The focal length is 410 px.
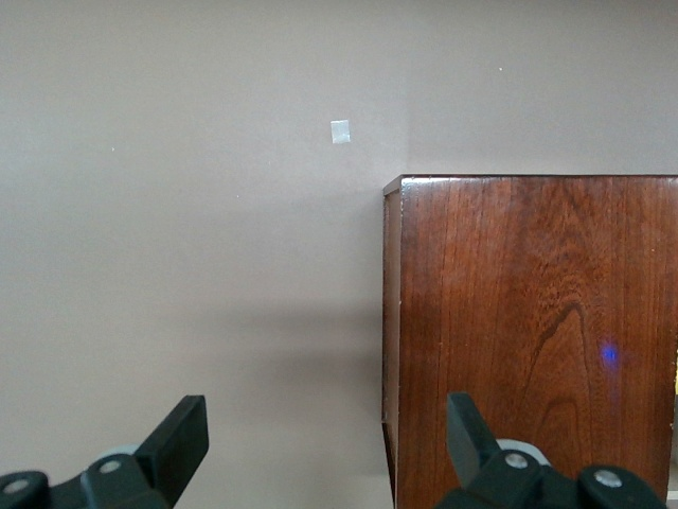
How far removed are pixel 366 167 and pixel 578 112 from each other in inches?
11.65

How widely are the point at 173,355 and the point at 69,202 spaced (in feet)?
0.858

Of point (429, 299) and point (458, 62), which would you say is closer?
point (429, 299)

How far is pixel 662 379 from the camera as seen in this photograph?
14.59 inches

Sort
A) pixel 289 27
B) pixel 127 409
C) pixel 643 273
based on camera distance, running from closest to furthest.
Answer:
pixel 643 273 → pixel 289 27 → pixel 127 409

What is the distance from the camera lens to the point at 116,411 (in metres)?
0.607

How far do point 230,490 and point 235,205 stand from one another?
1.405 feet

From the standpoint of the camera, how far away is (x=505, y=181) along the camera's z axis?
35.2 centimetres

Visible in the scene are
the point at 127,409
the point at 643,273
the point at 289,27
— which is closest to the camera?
the point at 643,273

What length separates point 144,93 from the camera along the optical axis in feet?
1.819

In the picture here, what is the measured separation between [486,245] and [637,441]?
0.768 ft

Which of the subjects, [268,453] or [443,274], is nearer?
[443,274]

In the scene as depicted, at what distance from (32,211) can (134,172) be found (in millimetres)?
159

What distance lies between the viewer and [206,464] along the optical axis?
0.614 m

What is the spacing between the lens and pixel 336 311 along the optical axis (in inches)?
22.99

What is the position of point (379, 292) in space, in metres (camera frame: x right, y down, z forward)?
(0.053, 0.046, 0.580)

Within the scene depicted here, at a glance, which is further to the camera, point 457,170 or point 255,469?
point 255,469

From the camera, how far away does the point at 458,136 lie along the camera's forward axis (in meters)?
0.555

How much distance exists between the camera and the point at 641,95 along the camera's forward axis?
54.5 centimetres

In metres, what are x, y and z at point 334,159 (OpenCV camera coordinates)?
(-0.011, -0.136, 0.561)

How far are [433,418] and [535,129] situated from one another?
407 mm

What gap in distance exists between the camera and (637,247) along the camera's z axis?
0.358 m

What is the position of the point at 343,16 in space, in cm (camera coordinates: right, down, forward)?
(0.2, -32.1, 53.9)
